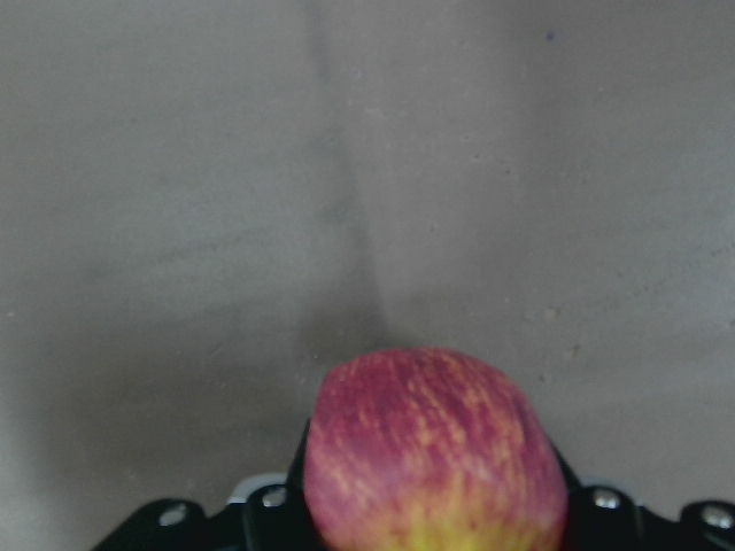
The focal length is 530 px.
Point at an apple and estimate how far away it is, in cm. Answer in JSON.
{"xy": [430, 452], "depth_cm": 9.6}
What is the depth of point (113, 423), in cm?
15.4
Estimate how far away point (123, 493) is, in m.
0.16
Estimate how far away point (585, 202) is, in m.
0.15
